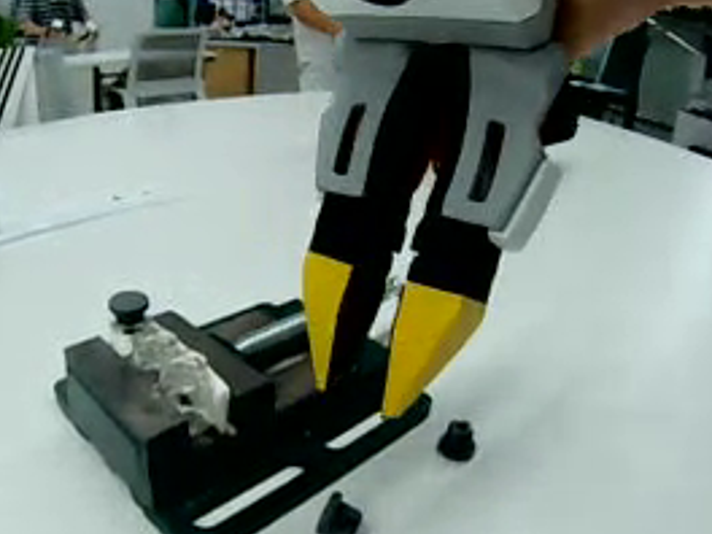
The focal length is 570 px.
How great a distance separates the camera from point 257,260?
0.440 m

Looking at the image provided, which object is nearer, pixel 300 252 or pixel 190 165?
pixel 300 252

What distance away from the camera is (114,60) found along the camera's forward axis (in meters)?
3.175

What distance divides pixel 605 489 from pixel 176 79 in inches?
138.46

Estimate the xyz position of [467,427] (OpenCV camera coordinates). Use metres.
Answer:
(0.053, 0.074, 0.257)

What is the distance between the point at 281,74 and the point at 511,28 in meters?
5.842

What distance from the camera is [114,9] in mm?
4833

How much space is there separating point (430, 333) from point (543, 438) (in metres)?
0.142

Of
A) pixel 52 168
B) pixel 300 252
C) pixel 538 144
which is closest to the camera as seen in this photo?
pixel 538 144

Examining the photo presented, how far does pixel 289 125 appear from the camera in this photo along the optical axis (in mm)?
994

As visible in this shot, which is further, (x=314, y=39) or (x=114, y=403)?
(x=314, y=39)

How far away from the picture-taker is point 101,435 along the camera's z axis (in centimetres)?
21.5

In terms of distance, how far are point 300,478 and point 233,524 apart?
0.038 m

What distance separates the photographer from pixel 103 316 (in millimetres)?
340

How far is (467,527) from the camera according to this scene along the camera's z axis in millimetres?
216

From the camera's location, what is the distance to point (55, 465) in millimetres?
218

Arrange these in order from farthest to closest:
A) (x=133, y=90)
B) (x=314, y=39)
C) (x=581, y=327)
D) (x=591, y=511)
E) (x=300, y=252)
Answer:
1. (x=133, y=90)
2. (x=314, y=39)
3. (x=300, y=252)
4. (x=581, y=327)
5. (x=591, y=511)

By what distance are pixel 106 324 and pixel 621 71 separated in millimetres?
2027

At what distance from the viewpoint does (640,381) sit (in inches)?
13.18

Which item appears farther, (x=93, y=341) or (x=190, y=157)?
(x=190, y=157)

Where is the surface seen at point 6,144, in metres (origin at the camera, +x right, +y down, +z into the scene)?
(-0.572, -0.223, 0.810)

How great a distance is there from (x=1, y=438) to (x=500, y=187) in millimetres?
243

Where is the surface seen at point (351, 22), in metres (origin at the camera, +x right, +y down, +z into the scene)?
(0.000, -0.083, 0.182)
